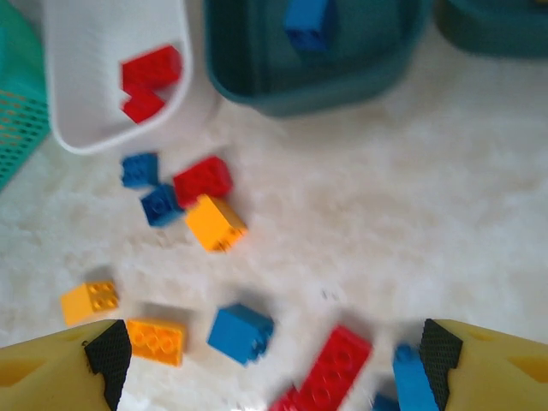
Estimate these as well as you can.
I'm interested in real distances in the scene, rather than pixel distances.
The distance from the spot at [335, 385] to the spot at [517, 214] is eighteen centimetres.
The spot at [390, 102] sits twenty-seven centimetres from the camera.
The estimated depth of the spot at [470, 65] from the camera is twenty-six centimetres.
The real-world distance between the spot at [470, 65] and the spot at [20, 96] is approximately forty-three centimetres.
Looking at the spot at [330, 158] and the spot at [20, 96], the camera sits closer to the spot at [330, 158].
